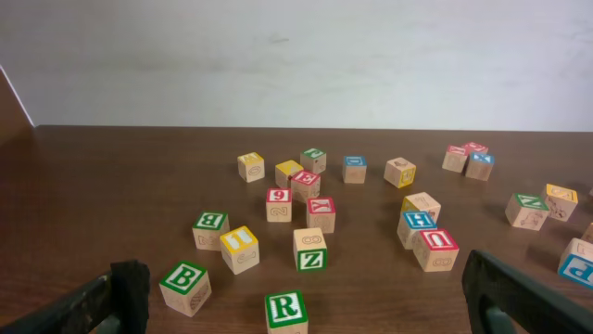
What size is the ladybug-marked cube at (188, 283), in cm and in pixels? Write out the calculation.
True span ≈ 4.2 cm
Edges: (170, 306), (202, 268)
Span in pixels = sqrt((202 - 170)^2 + (306 - 268)^2) = 50 px
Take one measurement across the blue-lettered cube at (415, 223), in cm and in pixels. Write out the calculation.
True span ≈ 4.3 cm
Edges: (399, 237), (428, 213)
Span in pixels = sqrt((428 - 399)^2 + (237 - 213)^2) = 38 px
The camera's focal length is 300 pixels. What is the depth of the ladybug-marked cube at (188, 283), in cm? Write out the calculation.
Distance from the camera = focal length * true span / span in pixels = 300 * 4.2 / 50 = 25.2 cm
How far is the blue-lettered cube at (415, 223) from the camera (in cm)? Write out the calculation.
Distance from the camera = focal length * true span / span in pixels = 300 * 4.3 / 38 = 33.9 cm
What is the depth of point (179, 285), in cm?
25.3
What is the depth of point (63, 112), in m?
0.62
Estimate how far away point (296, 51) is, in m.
0.55
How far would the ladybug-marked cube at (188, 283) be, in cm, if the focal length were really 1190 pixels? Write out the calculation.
Distance from the camera = focal length * true span / span in pixels = 1190 * 4.2 / 50 = 100.0 cm
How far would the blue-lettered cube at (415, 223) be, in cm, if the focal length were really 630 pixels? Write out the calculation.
Distance from the camera = focal length * true span / span in pixels = 630 * 4.3 / 38 = 71.3 cm
